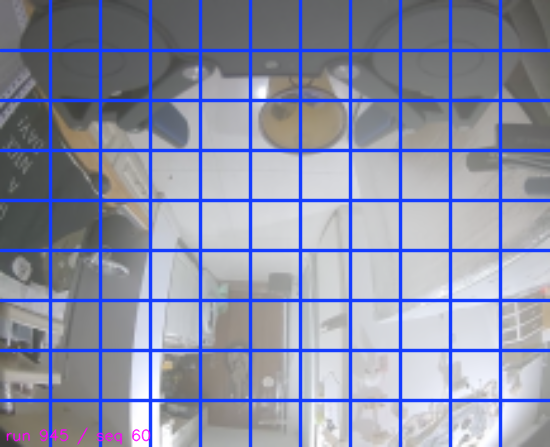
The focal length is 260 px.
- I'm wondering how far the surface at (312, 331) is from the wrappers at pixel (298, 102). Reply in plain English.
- Close to 1.67 metres.
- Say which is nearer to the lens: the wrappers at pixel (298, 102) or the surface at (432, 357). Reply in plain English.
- The wrappers at pixel (298, 102), it seems.
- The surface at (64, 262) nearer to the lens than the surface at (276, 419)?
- yes
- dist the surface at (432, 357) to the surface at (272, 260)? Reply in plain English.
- roughly 1.64 metres
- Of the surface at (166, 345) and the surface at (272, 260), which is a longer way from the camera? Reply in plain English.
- Probably the surface at (272, 260).
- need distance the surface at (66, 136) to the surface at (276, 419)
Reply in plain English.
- 3.39 metres or so.
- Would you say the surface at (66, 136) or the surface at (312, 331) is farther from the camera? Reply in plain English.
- The surface at (312, 331) lies farther out.
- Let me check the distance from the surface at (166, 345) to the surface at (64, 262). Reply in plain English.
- 1.04 metres
